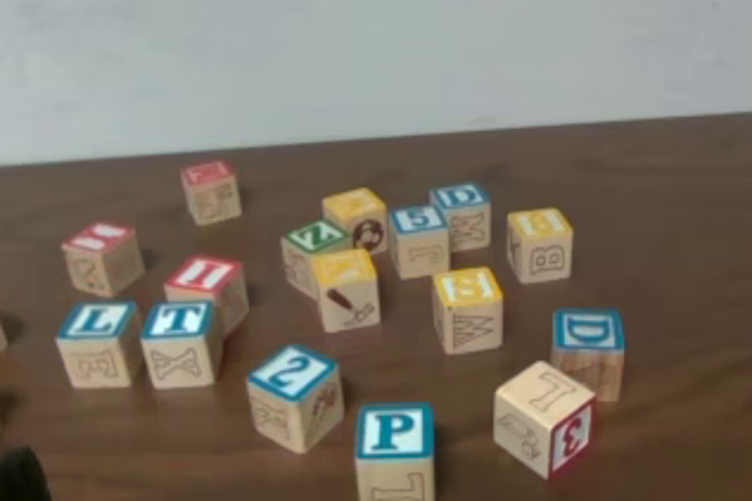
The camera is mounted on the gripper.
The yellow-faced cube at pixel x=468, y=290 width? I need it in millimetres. 32
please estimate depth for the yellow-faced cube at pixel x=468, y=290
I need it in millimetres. 381
